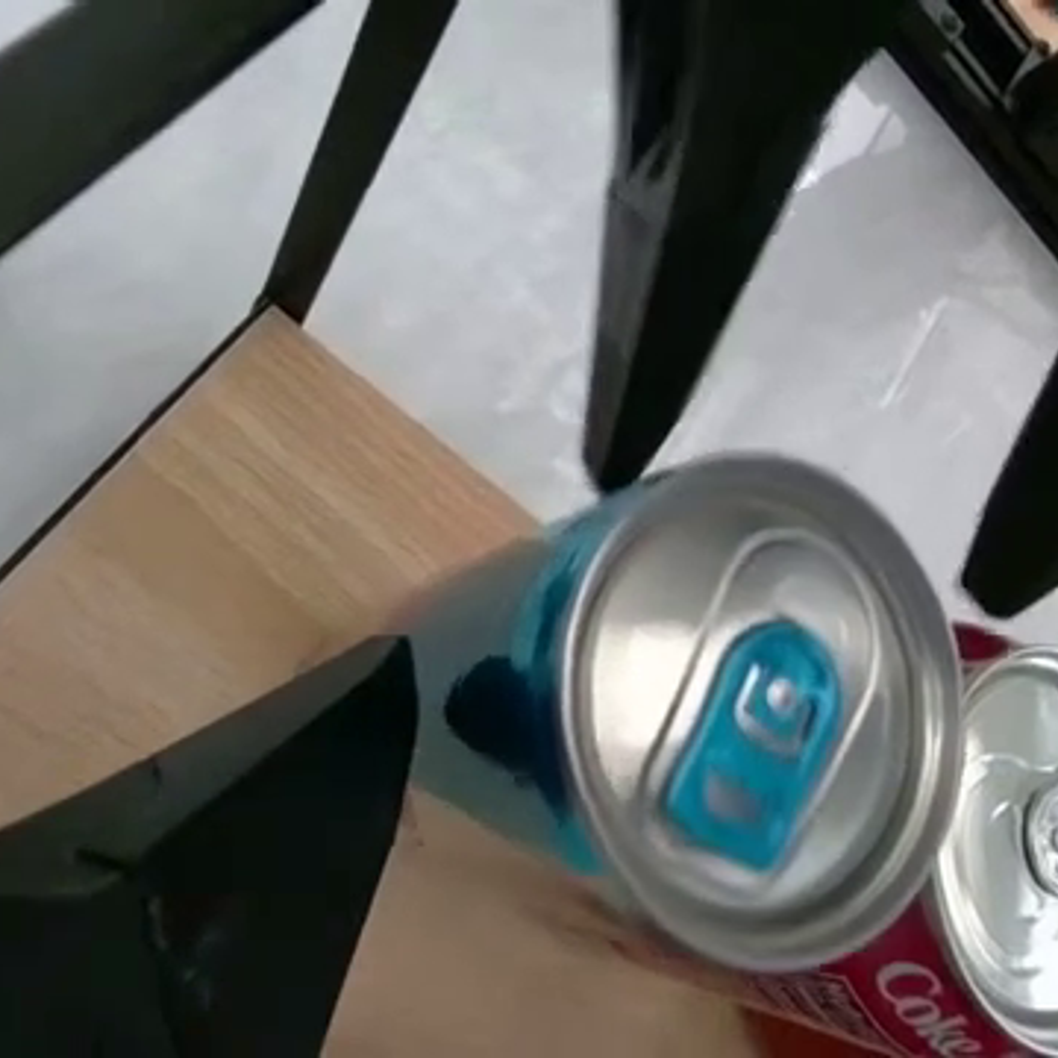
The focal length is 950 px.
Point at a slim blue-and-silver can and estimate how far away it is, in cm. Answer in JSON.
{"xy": [686, 662], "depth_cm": 9.6}
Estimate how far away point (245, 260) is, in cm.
25.7
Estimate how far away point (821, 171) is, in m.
0.39
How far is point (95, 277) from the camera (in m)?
0.24
